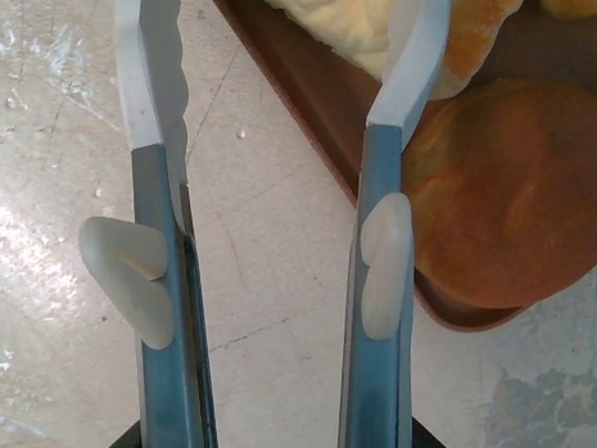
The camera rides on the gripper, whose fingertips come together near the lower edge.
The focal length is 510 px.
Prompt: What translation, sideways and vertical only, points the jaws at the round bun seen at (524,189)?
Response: Right by 8.6 centimeters; up by 1.7 centimeters.

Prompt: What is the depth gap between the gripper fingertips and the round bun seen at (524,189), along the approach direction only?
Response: Approx. 9.8 centimeters.

